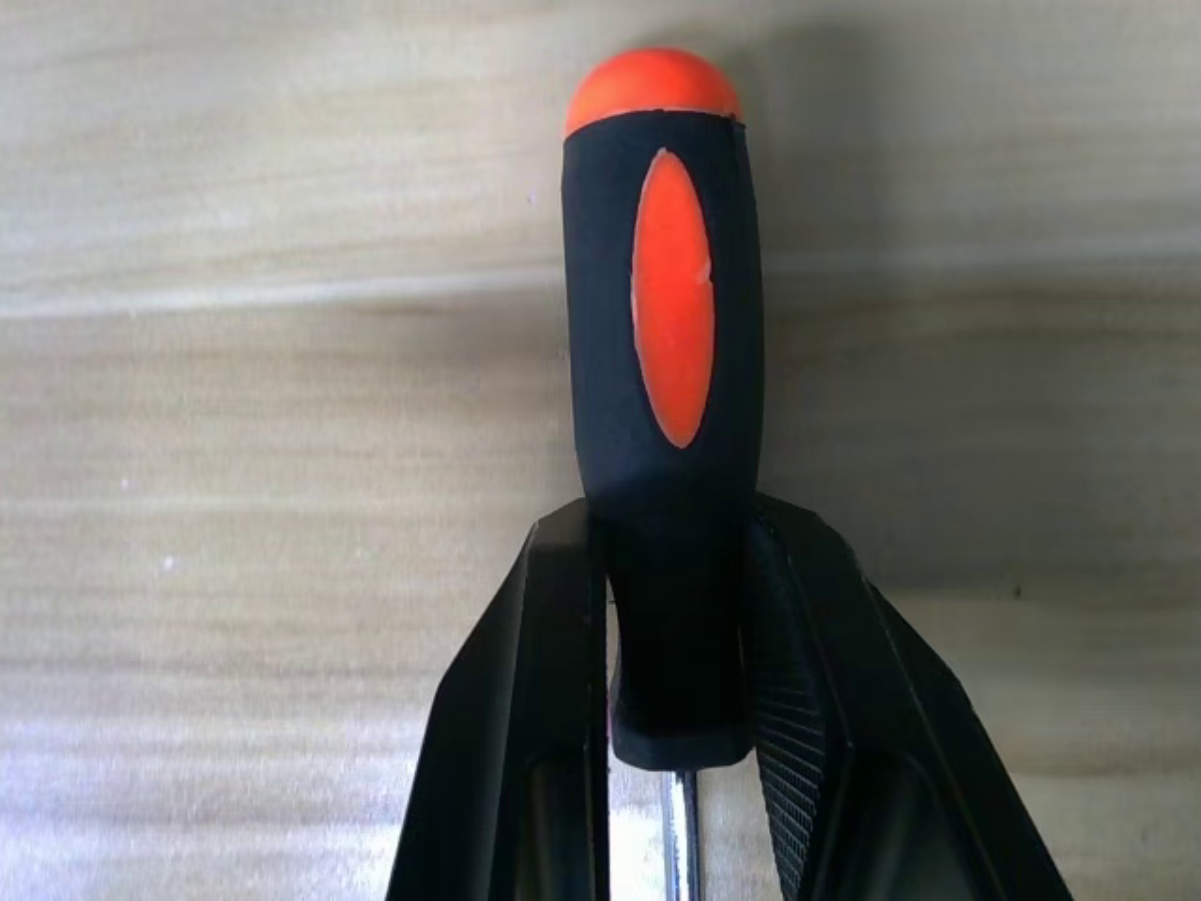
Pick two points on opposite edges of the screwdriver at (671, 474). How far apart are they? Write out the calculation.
Real size ≈ 2.1 cm
Edge pixels: (582, 479), (755, 470)
Size in pixels = sqrt((755 - 582)^2 + (479 - 470)^2) = 173 px
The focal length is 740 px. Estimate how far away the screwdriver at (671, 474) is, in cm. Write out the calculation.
Distance = focal length * real size / size in pixels = 740 * 2.1 / 173 = 9.0 cm
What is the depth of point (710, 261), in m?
0.085
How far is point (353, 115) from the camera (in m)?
0.117
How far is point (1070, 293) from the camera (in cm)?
10.6
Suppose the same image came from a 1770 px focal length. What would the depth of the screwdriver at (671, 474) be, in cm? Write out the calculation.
Distance = focal length * real size / size in pixels = 1770 * 2.1 / 173 = 21.5 cm
